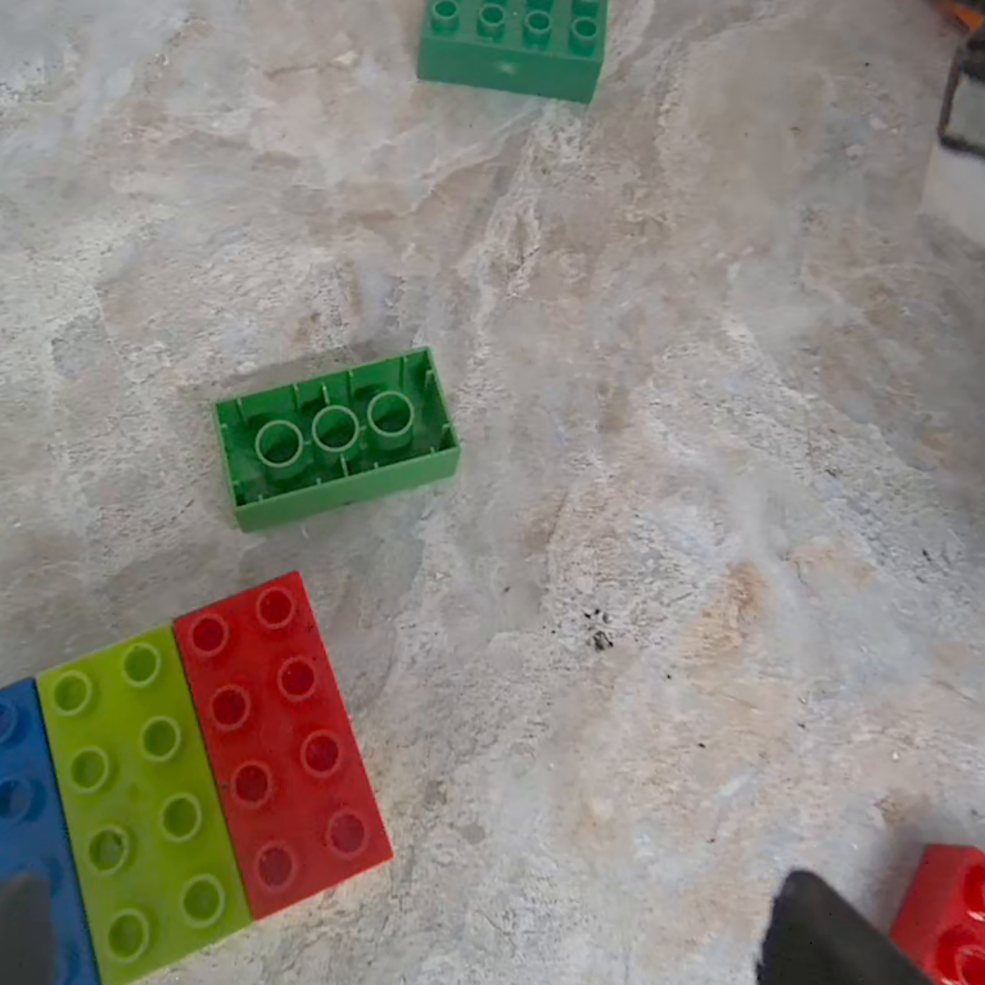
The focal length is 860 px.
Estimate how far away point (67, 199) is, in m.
0.285
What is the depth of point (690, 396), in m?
0.263
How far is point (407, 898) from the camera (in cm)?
21.1
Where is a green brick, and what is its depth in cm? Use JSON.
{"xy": [342, 437], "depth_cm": 24.5}
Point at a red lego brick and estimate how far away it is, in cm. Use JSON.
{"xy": [299, 801], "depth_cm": 18.4}
